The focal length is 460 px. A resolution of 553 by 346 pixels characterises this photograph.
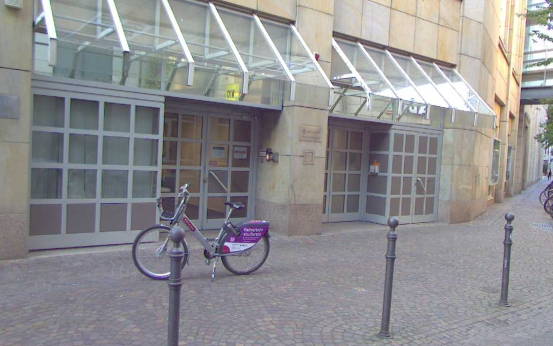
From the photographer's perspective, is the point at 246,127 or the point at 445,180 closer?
the point at 246,127

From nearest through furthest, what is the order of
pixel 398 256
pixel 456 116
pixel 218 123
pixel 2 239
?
1. pixel 2 239
2. pixel 398 256
3. pixel 218 123
4. pixel 456 116

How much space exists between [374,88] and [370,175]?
2.09 meters

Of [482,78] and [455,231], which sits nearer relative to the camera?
[455,231]

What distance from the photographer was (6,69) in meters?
5.80

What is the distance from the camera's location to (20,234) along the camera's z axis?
604cm

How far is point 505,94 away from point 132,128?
55.4 feet

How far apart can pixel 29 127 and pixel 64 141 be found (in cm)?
50

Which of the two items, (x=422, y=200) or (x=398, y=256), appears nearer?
(x=398, y=256)

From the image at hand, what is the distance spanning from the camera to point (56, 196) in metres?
6.53

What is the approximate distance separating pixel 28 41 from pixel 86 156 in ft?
5.64

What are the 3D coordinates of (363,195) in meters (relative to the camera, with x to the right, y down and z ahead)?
(2.15, 0.54, 11.42)

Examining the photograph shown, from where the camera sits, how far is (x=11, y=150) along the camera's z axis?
587cm

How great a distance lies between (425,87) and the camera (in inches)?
394

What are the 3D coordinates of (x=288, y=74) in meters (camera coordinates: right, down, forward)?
(0.19, -1.47, 7.17)

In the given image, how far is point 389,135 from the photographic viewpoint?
10835 mm

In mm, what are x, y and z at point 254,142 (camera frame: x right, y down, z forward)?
(-455, -599, 9453)

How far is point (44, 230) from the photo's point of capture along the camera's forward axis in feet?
21.2

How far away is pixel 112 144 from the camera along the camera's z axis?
716 centimetres

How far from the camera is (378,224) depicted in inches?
414

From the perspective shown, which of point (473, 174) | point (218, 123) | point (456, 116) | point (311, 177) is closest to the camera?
point (311, 177)

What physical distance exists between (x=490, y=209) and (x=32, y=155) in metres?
13.4

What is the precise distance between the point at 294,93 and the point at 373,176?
361 centimetres
